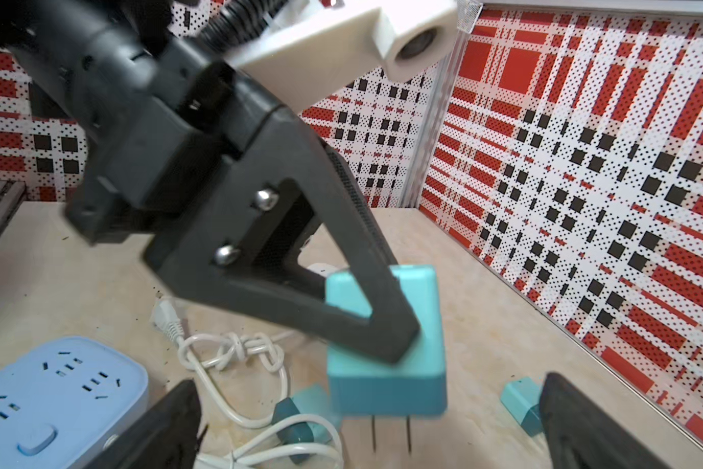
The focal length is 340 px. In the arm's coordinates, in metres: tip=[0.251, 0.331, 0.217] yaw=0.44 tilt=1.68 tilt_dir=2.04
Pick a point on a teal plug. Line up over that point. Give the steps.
Teal plug: pixel (416, 367)
Going straight down, the gripper lands: below the picture
Gap right in the picture: about 0.018 m
Gap up in the picture: about 0.015 m
Picture right, in the arm's axes = (cos(yaw), sin(yaw)) = (cos(0.44), sin(0.44)) = (0.905, 0.426)
Picture up, in the arm's axes = (-sin(yaw), cos(yaw)) = (-0.426, 0.905)
Move = gap right * picture right + gap up * picture up = 0.018 * (0.905, 0.426) + 0.015 * (-0.426, 0.905) = (0.010, 0.021) m
Target = tip + move = (0.251, 0.331) + (0.010, 0.021) = (0.261, 0.352) m
Distance to move = sqrt(0.010^2 + 0.021^2) = 0.023 m
Lined up before moving (within 0.02 m)? 0.023 >= 0.02, so no
